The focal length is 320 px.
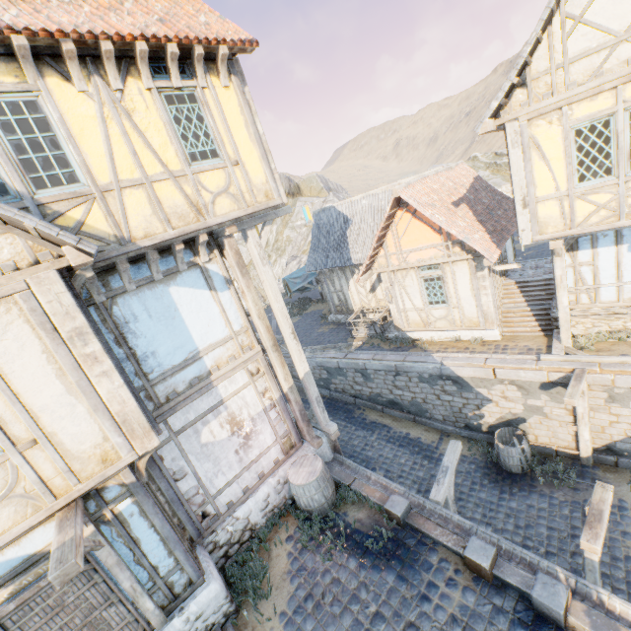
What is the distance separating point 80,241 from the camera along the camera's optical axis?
3.89 meters

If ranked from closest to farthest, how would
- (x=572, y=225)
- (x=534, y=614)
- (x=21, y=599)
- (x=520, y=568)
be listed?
(x=21, y=599), (x=534, y=614), (x=520, y=568), (x=572, y=225)

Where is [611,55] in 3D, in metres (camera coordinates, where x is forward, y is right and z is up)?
(6.19, 5.81, 5.10)

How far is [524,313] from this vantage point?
38.9ft

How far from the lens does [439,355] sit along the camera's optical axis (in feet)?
39.7

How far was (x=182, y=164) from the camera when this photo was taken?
229 inches

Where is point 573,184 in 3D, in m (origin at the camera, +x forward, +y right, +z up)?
(7.37, 6.02, 3.05)

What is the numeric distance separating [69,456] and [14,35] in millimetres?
5621

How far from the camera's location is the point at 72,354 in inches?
173

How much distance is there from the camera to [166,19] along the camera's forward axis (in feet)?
18.7

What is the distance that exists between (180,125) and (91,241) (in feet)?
8.76

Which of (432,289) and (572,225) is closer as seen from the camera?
(572,225)

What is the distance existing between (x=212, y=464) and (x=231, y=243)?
16.1 feet

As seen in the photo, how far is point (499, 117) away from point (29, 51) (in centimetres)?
897

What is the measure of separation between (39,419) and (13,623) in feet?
9.40

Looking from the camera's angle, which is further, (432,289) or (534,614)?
(432,289)

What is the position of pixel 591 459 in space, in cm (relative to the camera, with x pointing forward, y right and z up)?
(971, 848, -445)

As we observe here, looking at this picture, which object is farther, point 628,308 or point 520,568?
point 628,308

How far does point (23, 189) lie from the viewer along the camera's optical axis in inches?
173

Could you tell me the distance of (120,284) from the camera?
5738mm

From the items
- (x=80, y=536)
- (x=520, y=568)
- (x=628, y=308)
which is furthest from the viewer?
(x=628, y=308)

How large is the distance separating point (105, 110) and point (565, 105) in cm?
904

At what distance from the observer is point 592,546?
530 cm
